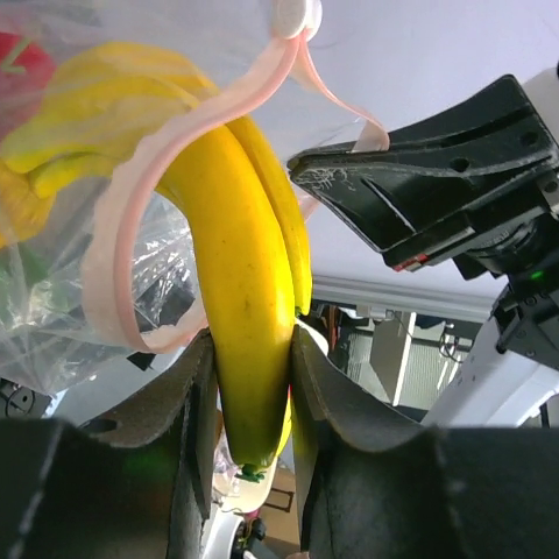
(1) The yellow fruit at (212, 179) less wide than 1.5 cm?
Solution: No.
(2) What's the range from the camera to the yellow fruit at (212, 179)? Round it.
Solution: 13 cm.
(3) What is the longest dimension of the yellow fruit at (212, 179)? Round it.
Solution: 9 cm.
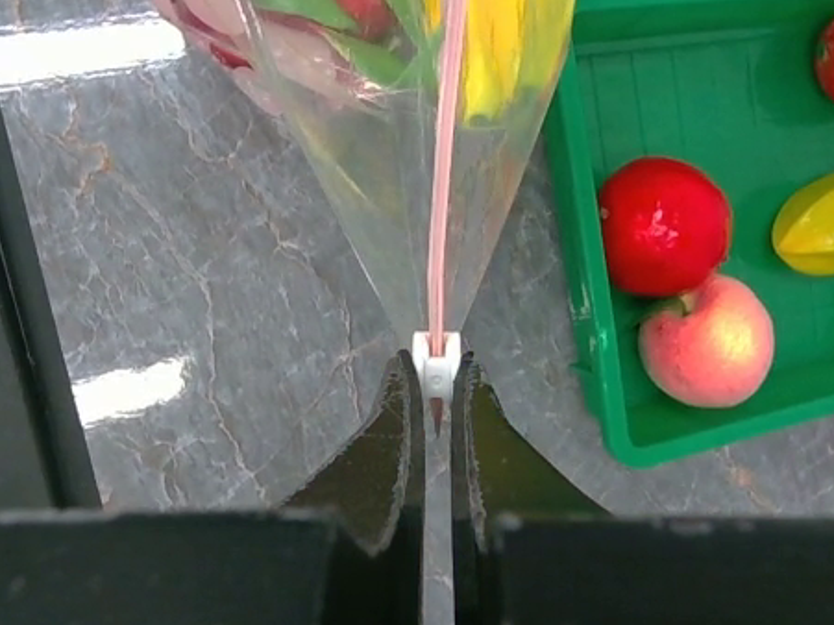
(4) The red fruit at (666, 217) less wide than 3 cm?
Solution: No.
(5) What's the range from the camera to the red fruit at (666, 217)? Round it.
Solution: 36 cm.
